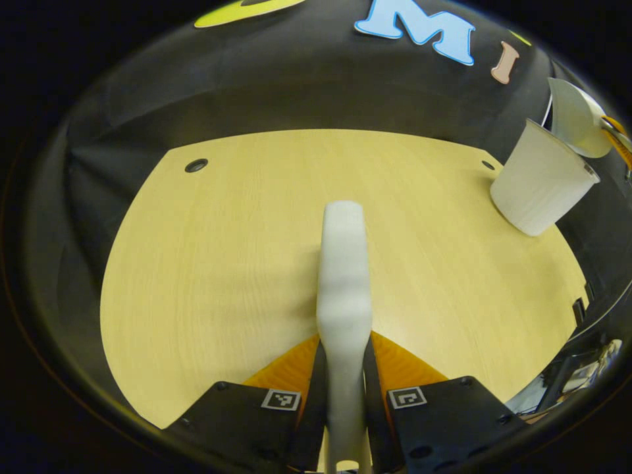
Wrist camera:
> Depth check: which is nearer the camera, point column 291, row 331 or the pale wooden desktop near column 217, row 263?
Point column 291, row 331
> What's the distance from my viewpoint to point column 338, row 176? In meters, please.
0.405 meters
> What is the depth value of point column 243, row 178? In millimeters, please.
391 millimeters
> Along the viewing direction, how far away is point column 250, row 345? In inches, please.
8.2 inches
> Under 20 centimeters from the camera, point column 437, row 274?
No
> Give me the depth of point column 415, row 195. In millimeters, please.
385 millimeters
